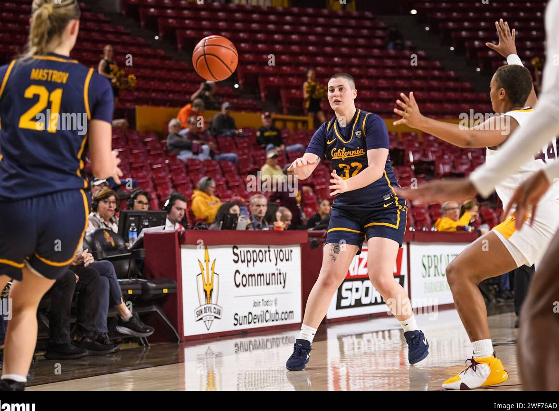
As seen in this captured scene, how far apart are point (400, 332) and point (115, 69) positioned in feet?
31.2

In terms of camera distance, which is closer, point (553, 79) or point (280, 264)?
point (553, 79)

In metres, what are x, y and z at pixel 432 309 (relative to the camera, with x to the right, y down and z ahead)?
(2.45, 1.66, 11.39)

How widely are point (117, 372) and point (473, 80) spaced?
71.8ft

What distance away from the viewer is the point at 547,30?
2.34 meters

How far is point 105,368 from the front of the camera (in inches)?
229

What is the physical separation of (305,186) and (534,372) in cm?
1136

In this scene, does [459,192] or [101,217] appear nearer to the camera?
[459,192]

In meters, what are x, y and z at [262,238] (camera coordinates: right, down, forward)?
(-0.20, 0.40, 8.50)

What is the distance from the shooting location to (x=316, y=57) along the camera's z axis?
2235 centimetres

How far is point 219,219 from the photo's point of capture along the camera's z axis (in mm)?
9055

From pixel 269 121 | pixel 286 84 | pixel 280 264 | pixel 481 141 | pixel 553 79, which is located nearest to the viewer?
pixel 553 79

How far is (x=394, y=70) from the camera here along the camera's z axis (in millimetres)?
23279

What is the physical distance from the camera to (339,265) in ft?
17.8

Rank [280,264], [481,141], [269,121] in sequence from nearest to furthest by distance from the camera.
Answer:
1. [481,141]
2. [280,264]
3. [269,121]

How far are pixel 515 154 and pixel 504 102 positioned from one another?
2.34 metres

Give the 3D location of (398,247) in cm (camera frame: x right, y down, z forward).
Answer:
(91, 33, 547)

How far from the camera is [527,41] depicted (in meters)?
25.0

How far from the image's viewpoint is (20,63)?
3207 mm

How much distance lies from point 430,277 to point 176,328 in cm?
513

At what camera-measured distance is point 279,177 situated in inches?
468

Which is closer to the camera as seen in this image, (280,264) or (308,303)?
(308,303)

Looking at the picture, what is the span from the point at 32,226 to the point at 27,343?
59cm
